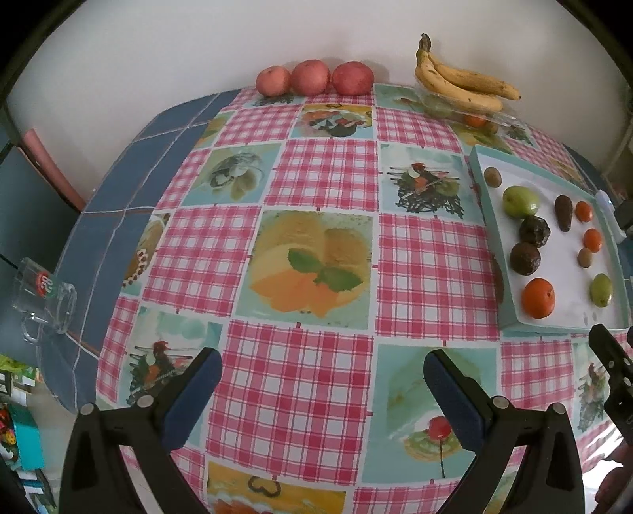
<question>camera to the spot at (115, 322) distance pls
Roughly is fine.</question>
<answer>0.20 m</answer>
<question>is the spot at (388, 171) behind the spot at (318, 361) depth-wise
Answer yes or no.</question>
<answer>yes</answer>
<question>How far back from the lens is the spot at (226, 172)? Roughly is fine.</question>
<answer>0.28 m</answer>
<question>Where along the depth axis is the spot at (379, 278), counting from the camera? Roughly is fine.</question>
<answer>0.20 m</answer>
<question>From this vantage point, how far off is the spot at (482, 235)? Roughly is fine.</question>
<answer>0.21 m</answer>
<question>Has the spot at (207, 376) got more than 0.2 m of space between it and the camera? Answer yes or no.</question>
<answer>no</answer>
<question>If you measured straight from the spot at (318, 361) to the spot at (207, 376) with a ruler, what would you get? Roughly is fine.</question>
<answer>0.11 m</answer>
